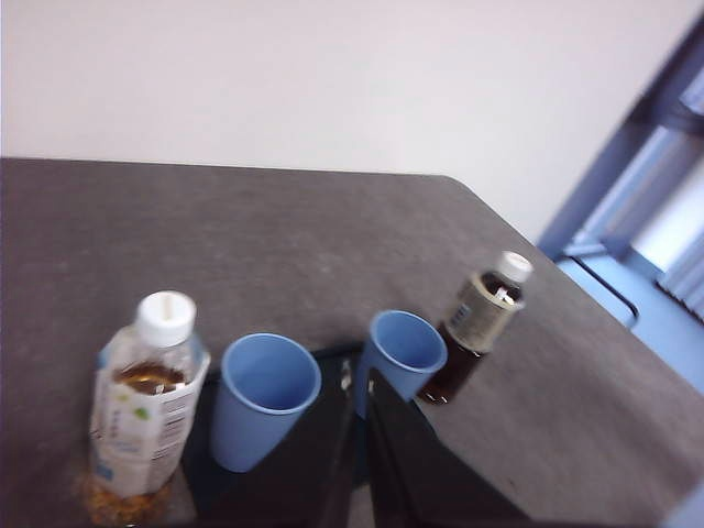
Prompt: In this image, how far are the gripper's fingertips from the yellow bottle @ (143, 408)? A rough figure will do.
Response: 0.23 meters

